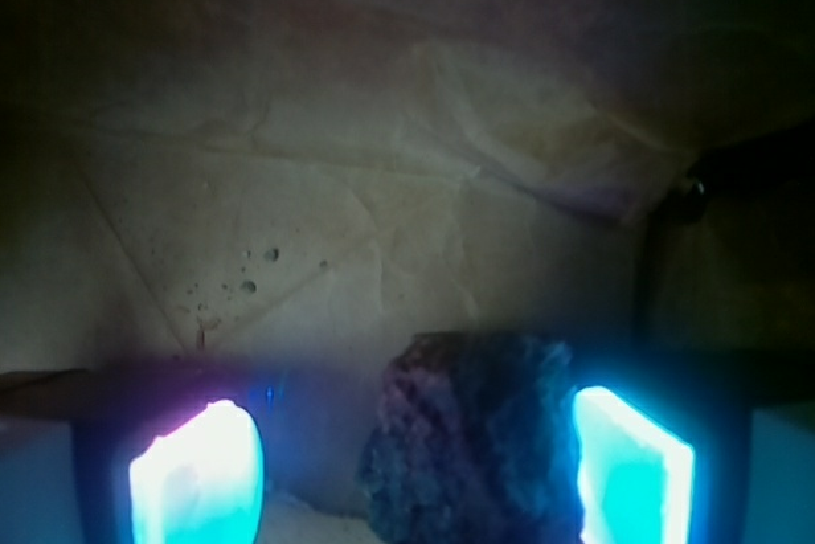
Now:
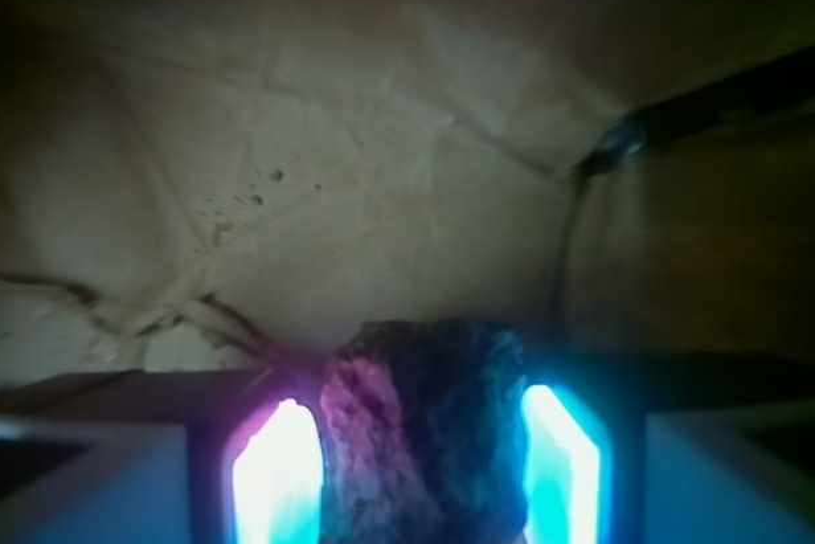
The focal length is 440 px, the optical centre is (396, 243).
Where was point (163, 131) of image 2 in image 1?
[134, 213]
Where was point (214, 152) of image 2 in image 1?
[196, 233]
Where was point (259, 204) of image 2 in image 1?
[252, 291]
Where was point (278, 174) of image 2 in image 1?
[273, 252]
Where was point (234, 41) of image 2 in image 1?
[216, 103]
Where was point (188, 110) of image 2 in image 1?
[164, 186]
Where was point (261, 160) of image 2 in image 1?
[253, 238]
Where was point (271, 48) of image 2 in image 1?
[259, 107]
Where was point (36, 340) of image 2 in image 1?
out of view
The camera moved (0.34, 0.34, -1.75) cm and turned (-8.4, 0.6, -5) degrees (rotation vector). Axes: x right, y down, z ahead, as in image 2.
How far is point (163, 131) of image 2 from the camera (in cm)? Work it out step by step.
In image 1: (134, 213)
Lens distortion: small
Without the rotation = (134, 213) rotated by (8.4, -0.6, 5) degrees = (128, 123)
Parallax in x = 128 - 163 = -35 px
Pixels from centre = 128 - 396 = -268 px
Depth = (focal length · move right - pixels from centre · move ahead) / parallax = (440 · 0.34 - (-268) · (-1.75)) / (-35) = (149.6 - 469) / (-35) = -319.4 / (-35) = 9.1 cm
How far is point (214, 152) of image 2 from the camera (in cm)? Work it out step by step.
In image 1: (196, 233)
Lens distortion: small
Without the rotation = (196, 233) rotated by (8.4, -0.6, 5) degrees = (191, 150)
Parallax in x = 191 - 214 = -23 px
Pixels from centre = 191 - 396 = -205 px
Depth = (focal length · move right - pixels from centre · move ahead) / parallax = (440 · 0.34 - (-205) · (-1.75)) / (-23) = (149.6 - 358.75) / (-23) = -209.15 / (-23) = 9.1 cm
